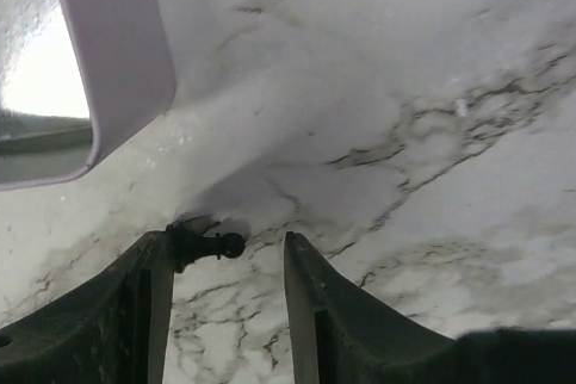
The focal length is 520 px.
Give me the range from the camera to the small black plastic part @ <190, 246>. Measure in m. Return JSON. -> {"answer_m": 0.169}
